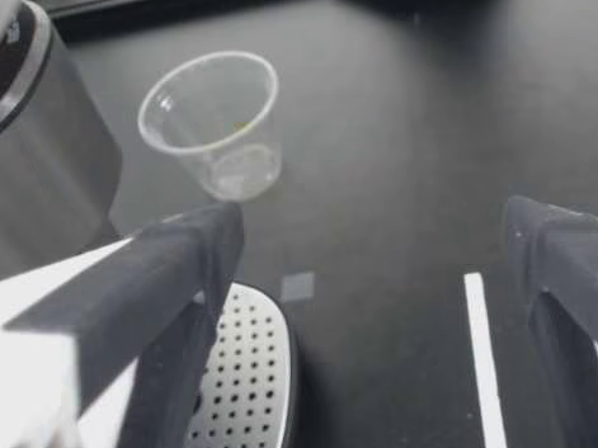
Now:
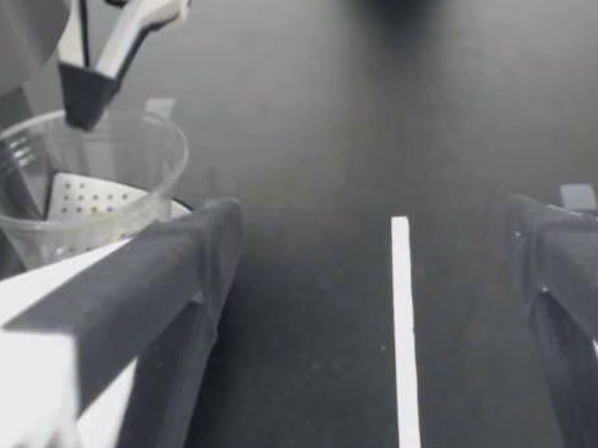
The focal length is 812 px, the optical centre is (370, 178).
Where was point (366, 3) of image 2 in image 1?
[417, 48]
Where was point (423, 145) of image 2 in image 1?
[488, 193]
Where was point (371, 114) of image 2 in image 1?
[433, 167]
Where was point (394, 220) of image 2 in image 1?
[466, 277]
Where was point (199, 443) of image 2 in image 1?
out of view
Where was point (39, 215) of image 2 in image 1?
hidden
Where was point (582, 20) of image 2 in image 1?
out of view
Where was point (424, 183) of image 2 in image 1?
[493, 234]
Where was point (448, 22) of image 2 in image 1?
[501, 57]
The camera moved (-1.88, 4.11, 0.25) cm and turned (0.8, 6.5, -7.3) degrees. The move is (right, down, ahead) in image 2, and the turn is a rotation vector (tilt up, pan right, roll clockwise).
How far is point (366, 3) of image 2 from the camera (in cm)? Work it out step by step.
Match in image 1: (417, 48)
Lens distortion: small
Corrected for the turn = (417, 48) rotated by (-0.8, -6.5, 7.3) degrees = (340, 61)
Shift in y = 61 - 3 = 58 px
Pixels from centre = 61 - 178 = -117 px
Depth = (focal length * move down - pixels from centre * move ahead) / shift = (812 * 4.11 - (-117) * 0.25) / 58 = (3337.32 - (-29.25)) / 58 = 3366.57 / 58 = 58.0 cm
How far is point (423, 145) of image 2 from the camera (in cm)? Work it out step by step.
Match in image 1: (488, 193)
Lens distortion: small
Corrected for the turn = (488, 193) rotated by (-0.8, -6.5, 7.3) degrees = (392, 213)
Shift in y = 213 - 145 = 68 px
Pixels from centre = 213 - 178 = 35 px
Depth = (focal length * move down - pixels from centre * move ahead) / shift = (812 * 4.11 - 35 * 0.25) / 68 = (3337.32 - 8.75) / 68 = 3328.57 / 68 = 48.9 cm
